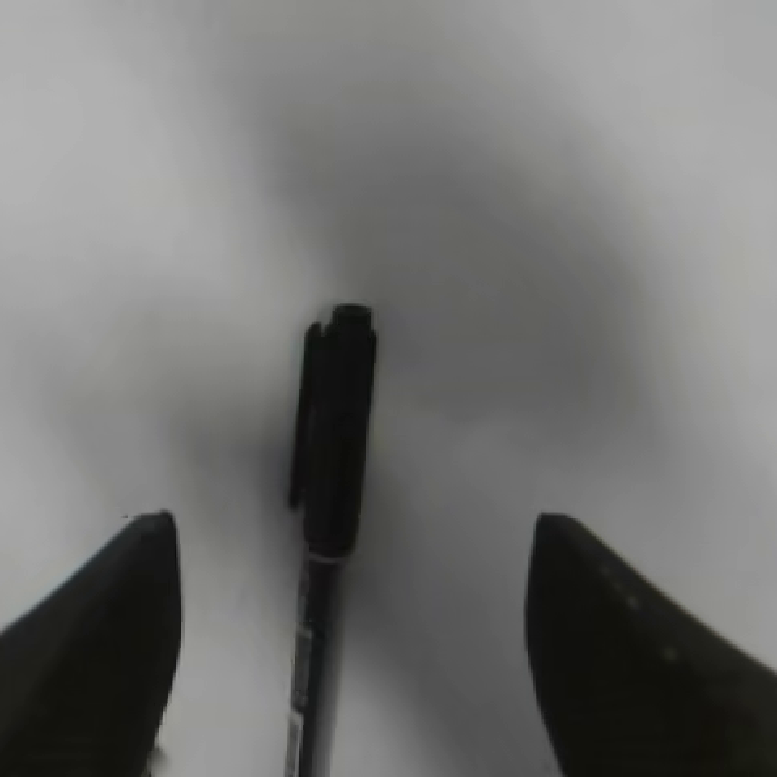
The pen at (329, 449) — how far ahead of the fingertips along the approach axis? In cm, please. approximately 3.5 cm
